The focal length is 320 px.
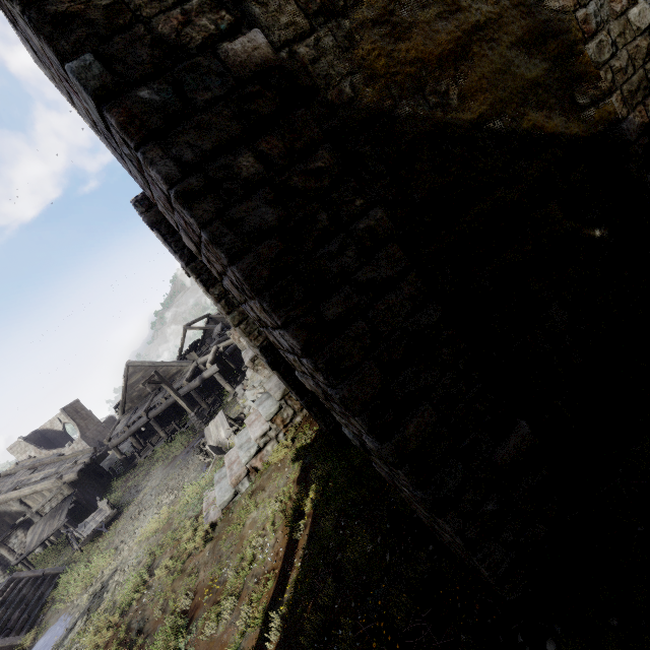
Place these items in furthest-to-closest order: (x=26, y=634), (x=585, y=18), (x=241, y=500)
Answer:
1. (x=26, y=634)
2. (x=241, y=500)
3. (x=585, y=18)

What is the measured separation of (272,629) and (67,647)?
904 centimetres

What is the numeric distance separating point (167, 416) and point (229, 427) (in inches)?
531

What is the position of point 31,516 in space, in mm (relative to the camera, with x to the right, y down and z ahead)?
(-19031, 12435, 21109)

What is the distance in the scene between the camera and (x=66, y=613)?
38.6 ft

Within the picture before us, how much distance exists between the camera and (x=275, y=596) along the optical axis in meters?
6.65

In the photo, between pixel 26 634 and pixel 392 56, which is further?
pixel 26 634

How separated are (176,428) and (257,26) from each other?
25925 mm

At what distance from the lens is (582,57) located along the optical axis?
3752mm

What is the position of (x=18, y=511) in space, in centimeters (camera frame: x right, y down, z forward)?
(-1982, 1206, 2103)

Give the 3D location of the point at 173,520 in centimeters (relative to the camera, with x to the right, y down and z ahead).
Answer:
(-583, 751, 1248)

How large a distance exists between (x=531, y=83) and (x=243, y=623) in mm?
10234

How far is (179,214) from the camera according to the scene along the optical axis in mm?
2729

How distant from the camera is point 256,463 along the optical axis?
11.1 m

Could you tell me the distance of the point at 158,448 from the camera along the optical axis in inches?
891

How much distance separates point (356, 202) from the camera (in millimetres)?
2812

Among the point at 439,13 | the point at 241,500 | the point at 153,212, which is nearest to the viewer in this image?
the point at 439,13

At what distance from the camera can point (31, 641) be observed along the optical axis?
11.6 meters

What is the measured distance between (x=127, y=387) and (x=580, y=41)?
101 feet

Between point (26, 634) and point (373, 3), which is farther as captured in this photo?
point (26, 634)

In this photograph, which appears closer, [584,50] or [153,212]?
[584,50]

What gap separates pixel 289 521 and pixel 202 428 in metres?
15.3

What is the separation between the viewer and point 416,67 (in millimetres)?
3289
